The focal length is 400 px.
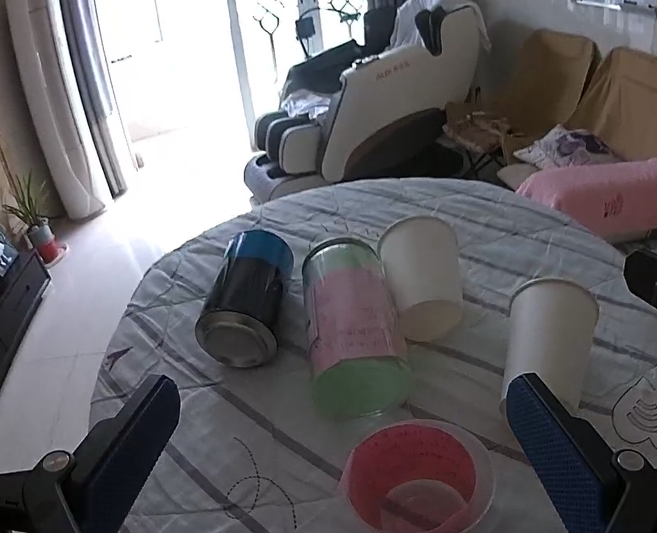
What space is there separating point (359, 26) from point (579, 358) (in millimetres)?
2451

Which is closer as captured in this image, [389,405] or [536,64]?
[389,405]

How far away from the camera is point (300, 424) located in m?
0.254

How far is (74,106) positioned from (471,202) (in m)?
2.461

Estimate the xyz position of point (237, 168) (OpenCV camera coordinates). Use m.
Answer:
(-0.599, -0.641, 2.502)

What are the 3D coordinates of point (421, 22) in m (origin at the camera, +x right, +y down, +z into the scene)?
(0.441, -1.182, 1.616)

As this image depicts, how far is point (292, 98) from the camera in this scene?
2021 millimetres

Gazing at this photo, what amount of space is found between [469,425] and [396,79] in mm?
1668

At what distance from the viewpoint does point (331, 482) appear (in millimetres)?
217

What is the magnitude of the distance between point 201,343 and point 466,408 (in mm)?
199

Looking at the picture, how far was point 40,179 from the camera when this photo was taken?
6.709 feet

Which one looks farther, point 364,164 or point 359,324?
point 364,164

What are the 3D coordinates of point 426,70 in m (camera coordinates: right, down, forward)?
(0.455, -0.921, 1.658)

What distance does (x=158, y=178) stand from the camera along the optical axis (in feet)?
8.479

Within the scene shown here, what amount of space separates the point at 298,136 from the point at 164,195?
3.639ft

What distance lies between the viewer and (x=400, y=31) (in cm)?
190.3

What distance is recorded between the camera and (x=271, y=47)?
8.007ft

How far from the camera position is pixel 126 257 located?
1.791 meters

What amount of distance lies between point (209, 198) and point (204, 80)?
4.055 feet

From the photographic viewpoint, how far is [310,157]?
5.752ft

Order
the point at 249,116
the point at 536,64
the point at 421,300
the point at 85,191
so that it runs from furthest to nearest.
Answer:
1. the point at 249,116
2. the point at 85,191
3. the point at 536,64
4. the point at 421,300

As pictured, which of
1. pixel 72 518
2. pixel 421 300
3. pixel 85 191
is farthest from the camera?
pixel 85 191

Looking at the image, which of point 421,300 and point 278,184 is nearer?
point 421,300
